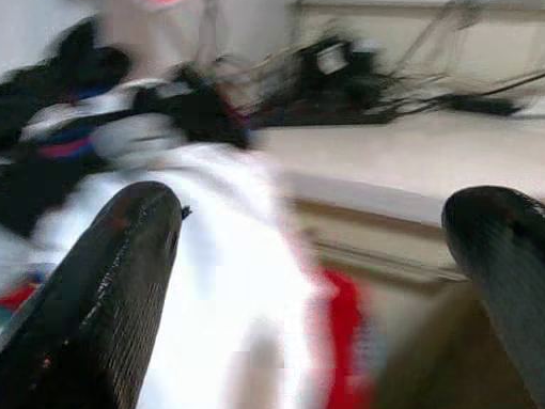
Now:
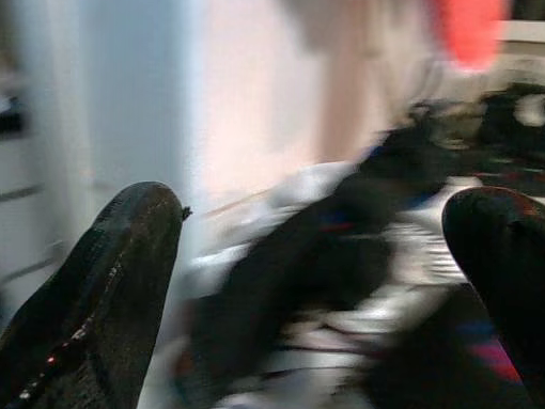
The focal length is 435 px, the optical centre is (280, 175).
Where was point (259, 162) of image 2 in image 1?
hidden
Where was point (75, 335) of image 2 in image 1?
on the gripper
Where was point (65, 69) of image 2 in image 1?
out of view
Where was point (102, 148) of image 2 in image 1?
out of view
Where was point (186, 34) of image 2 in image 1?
out of view
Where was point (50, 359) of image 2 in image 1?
on the gripper
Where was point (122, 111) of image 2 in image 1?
out of view
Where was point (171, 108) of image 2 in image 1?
out of view
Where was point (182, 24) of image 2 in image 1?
out of view
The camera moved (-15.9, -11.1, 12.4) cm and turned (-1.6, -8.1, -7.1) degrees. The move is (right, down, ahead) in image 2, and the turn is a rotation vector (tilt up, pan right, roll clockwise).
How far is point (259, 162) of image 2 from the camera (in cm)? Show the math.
In image 1: hidden, so can't triangulate
Depth by eye ~ 38.7 cm
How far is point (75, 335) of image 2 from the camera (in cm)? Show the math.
In image 1: it moves with the camera, so can't triangulate
Depth by eye ~ 5.5 cm
